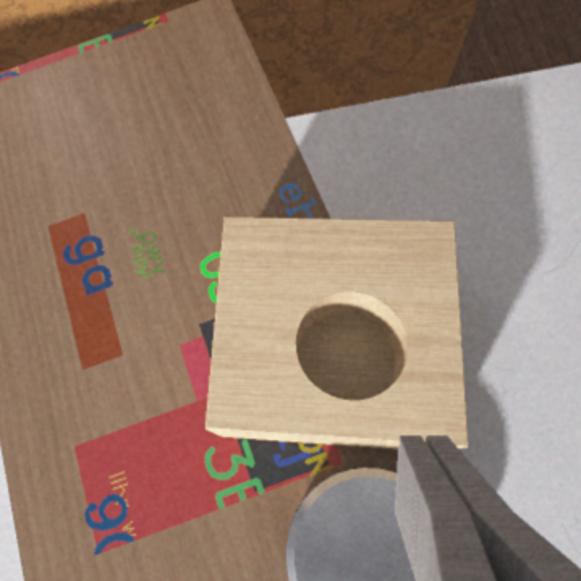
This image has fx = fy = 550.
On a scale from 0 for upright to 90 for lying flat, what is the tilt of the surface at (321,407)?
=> Approx. 90 deg.
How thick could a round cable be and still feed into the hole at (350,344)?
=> Approx. 5 centimetres.
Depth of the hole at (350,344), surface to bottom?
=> Approx. 4 centimetres.
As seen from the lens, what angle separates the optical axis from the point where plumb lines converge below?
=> Approx. 18 deg.
